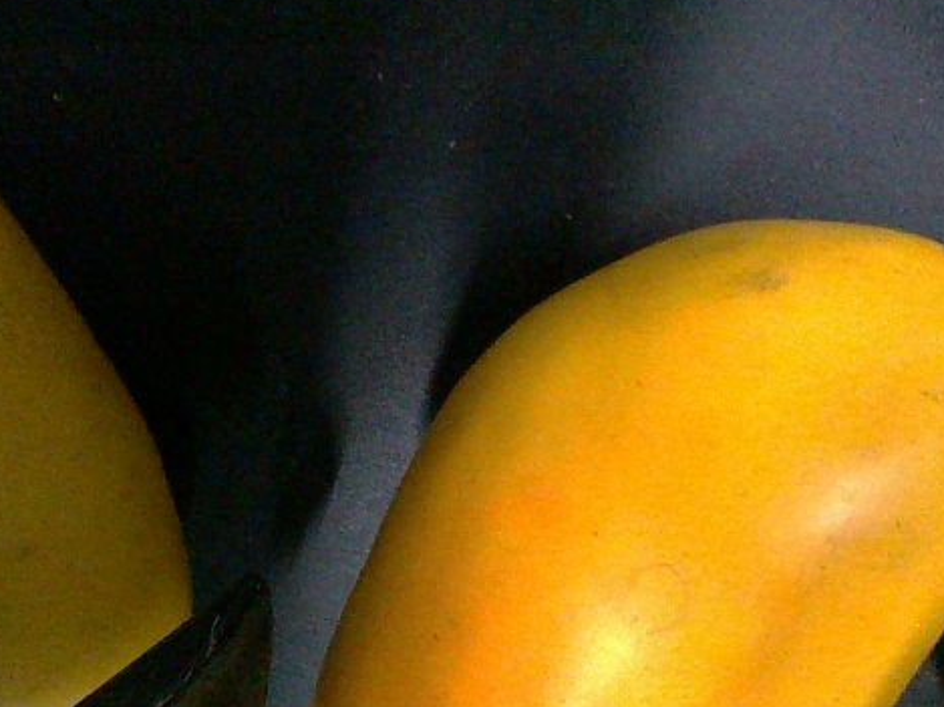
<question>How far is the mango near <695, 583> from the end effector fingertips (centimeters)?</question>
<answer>approximately 3.4 centimeters</answer>
